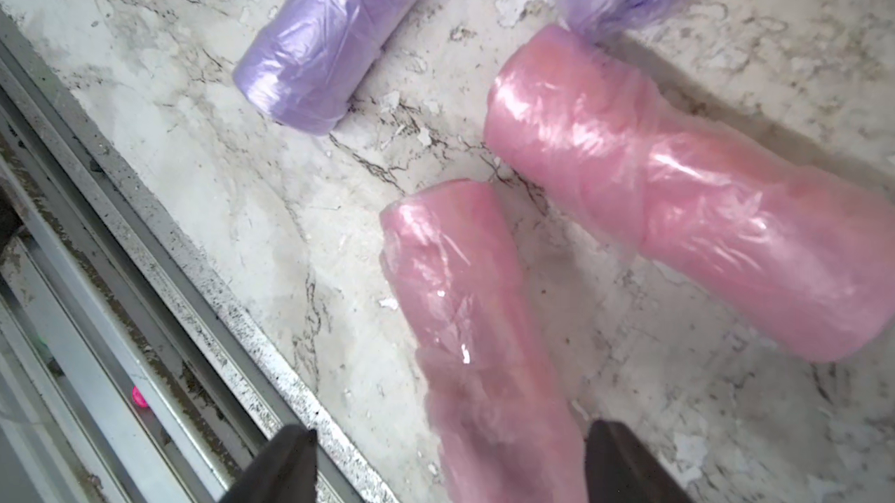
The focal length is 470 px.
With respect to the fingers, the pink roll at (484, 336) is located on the right.
